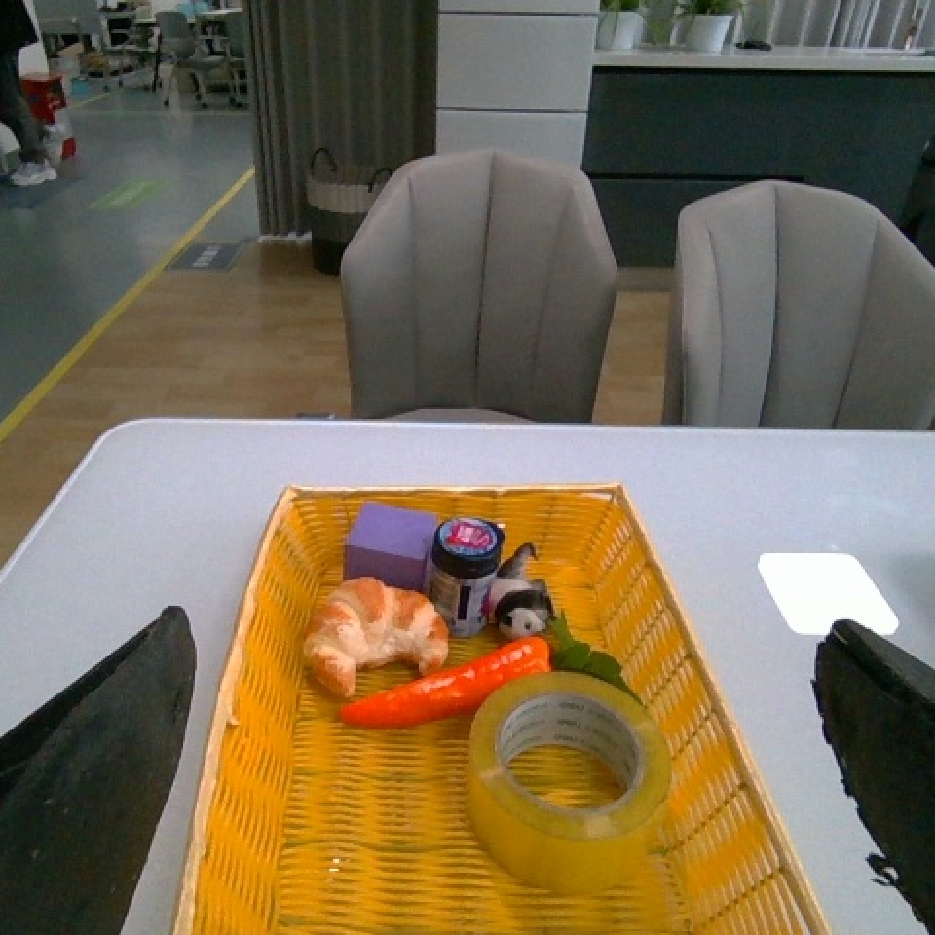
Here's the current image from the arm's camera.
Seen from the wrist camera, the yellow tray-basket at 332,826 is offset from the fingertips by 6.1 cm left.
Along where the gripper points, the separation between its tips and the yellow tray-basket at 332,826 is 19.8 cm.
From the fingertips, the distance to the tape at 556,848 comes to 33.0 cm.
To face the yellow tray-basket at 332,826 head-on, the arm should shift in its camera frame down.
